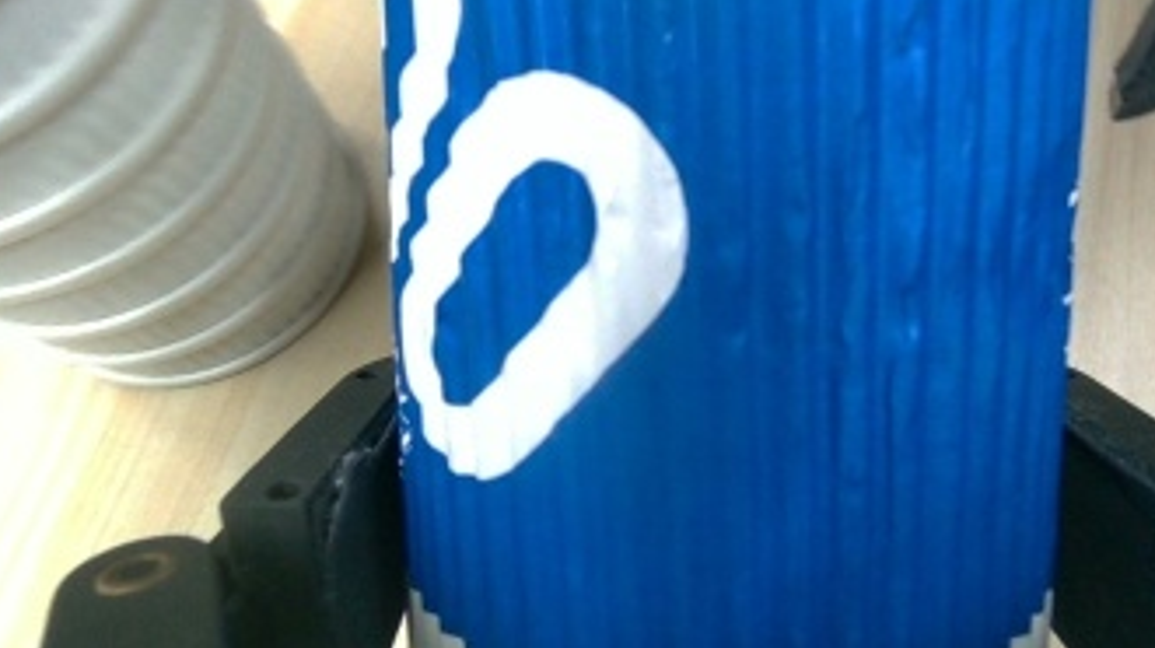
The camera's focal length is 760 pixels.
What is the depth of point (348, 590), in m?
0.070
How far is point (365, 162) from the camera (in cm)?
18.2
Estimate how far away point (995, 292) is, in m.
0.052
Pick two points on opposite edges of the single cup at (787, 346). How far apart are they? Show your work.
Real size: about 5.2 cm
Endpoints: (397, 346), (1062, 346)
Size in the image = 1062 - 397 = 665 px
